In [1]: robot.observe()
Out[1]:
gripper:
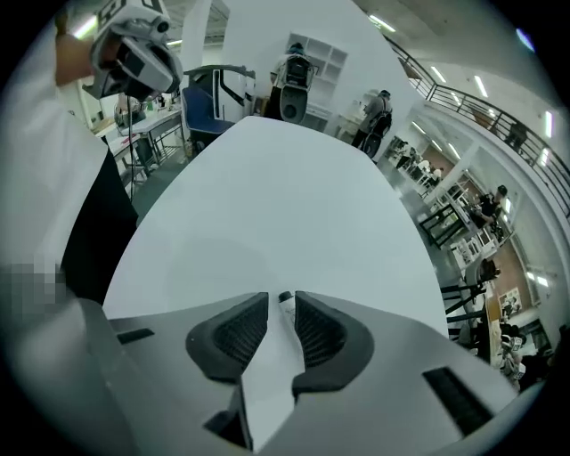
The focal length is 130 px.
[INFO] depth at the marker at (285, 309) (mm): 120
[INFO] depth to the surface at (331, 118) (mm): 2163
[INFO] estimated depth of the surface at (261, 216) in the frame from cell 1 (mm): 193
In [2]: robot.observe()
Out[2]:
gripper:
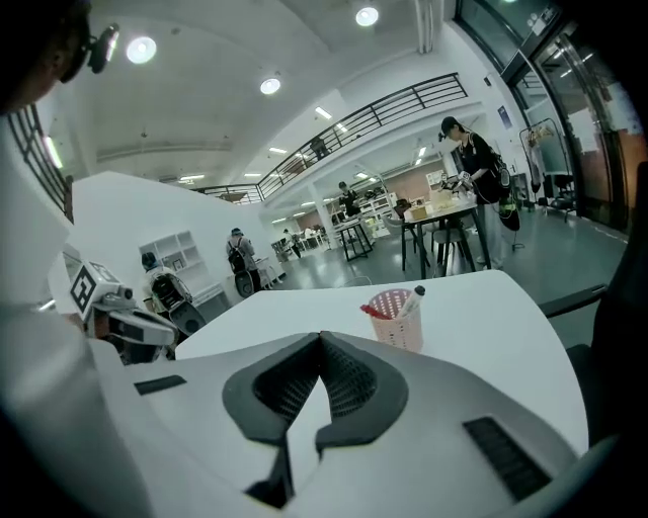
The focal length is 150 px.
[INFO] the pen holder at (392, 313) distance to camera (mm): 257
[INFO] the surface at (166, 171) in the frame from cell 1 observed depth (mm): 1222
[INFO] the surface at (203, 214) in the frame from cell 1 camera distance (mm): 171
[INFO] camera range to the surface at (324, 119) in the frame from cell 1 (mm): 2006
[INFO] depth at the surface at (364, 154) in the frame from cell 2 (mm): 3807
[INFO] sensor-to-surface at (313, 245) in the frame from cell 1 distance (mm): 186
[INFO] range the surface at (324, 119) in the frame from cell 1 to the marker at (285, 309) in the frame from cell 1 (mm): 2835
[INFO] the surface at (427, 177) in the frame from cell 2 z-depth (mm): 4508
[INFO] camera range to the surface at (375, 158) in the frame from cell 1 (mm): 2927
